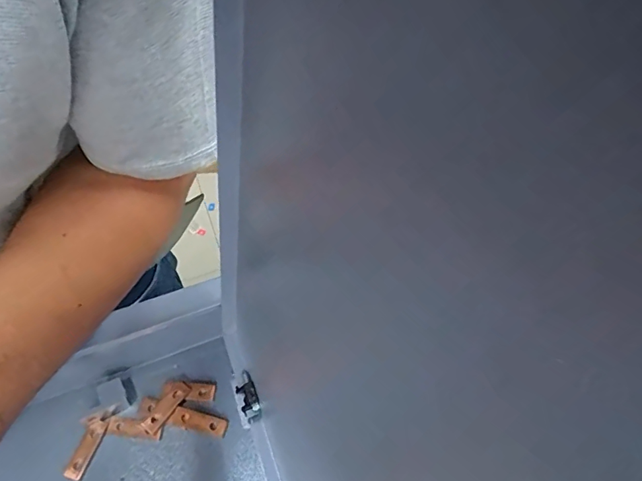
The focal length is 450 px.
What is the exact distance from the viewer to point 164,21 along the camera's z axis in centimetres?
20.1

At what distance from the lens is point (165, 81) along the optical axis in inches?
8.79

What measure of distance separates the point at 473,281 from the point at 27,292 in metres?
0.370

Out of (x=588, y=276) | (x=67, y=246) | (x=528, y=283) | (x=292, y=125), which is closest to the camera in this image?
(x=67, y=246)

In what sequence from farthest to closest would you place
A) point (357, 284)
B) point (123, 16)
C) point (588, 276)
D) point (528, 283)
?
point (357, 284) → point (528, 283) → point (588, 276) → point (123, 16)

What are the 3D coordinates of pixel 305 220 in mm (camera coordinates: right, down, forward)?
(-19, -25, 553)

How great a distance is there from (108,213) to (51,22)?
13.3 cm

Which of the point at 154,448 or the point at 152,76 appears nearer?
the point at 152,76

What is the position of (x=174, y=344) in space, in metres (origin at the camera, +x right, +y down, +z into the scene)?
(-0.176, 0.125, 0.537)

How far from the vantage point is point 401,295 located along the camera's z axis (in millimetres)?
526

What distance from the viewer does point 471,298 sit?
46.3 cm

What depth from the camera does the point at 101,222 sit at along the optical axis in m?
0.272

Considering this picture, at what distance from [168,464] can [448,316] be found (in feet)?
1.139

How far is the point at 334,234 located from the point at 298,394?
0.836ft

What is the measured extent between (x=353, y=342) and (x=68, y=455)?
0.348 meters

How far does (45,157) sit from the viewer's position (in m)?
0.243

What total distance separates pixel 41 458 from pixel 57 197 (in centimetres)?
34.9

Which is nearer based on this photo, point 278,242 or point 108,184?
point 108,184

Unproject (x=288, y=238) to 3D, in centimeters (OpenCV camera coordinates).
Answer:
(-4.2, -0.3, 57.6)

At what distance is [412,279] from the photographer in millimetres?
502

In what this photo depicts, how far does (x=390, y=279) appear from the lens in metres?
0.523

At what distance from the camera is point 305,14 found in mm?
377

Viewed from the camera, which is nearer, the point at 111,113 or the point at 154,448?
the point at 111,113
